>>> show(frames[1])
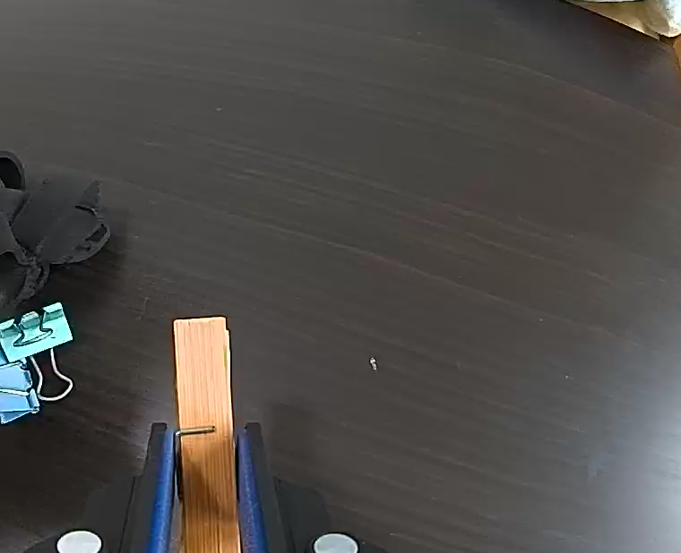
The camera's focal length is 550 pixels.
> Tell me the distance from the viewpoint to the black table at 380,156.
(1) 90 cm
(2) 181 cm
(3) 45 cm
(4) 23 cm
4
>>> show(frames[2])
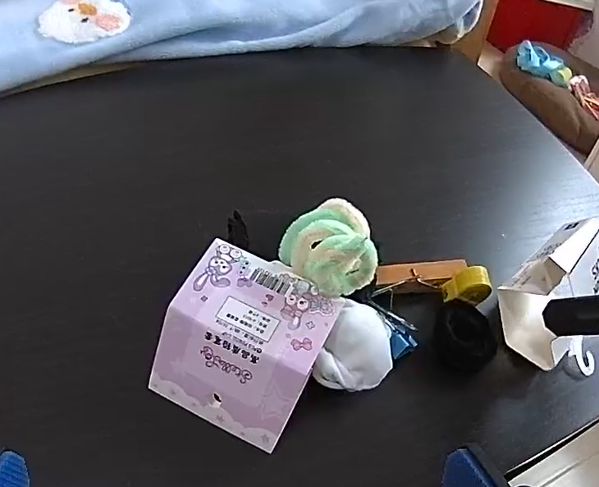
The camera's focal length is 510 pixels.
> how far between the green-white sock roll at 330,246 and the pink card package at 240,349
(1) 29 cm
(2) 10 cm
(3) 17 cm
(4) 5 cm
4
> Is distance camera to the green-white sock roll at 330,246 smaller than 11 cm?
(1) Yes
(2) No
2
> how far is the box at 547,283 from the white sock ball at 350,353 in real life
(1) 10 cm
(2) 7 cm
1
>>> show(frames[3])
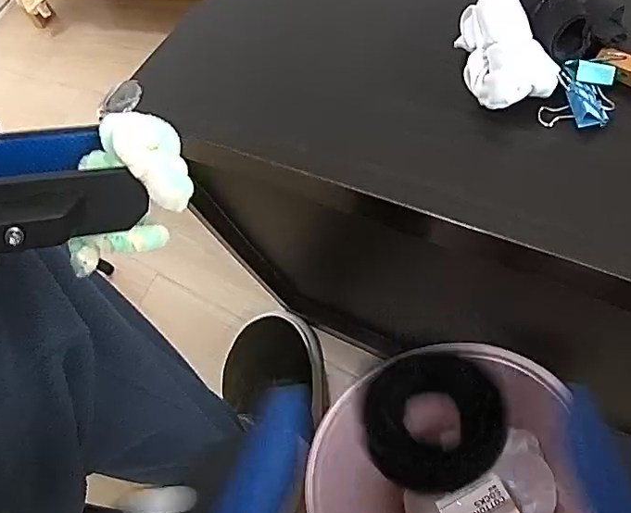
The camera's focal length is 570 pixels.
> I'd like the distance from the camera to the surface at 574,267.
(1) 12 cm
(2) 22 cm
2
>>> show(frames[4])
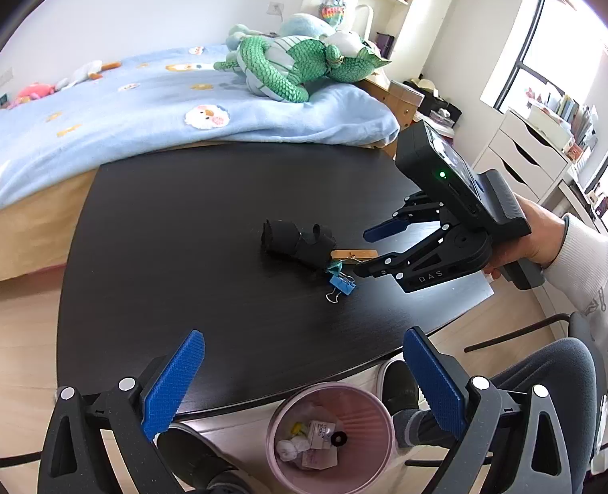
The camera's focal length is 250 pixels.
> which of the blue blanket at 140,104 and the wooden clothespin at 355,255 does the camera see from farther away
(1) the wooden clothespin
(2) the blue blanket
2
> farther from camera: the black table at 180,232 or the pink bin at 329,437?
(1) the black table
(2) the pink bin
2
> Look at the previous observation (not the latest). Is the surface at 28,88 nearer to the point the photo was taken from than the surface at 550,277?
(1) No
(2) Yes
1
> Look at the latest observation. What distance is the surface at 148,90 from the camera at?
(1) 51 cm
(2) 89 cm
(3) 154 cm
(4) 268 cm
1
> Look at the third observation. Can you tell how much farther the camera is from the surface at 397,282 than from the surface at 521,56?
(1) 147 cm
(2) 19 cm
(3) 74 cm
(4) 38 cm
2
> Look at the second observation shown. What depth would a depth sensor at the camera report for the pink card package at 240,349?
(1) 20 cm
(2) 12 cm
1
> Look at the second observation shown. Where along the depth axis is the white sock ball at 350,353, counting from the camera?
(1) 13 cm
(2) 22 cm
2
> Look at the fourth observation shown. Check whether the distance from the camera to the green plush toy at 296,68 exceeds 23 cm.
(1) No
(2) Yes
2
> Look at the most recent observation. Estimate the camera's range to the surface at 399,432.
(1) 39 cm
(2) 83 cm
1
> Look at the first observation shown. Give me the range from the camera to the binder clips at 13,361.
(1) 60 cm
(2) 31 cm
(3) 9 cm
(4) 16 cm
4
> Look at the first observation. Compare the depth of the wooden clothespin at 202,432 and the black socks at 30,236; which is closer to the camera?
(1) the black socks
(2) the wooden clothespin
2
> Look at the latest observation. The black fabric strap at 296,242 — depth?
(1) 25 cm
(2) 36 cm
1
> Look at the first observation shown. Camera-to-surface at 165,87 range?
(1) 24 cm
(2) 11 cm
1
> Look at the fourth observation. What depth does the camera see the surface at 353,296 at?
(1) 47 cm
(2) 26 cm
2
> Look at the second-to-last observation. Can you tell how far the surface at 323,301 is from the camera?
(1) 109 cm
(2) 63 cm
2
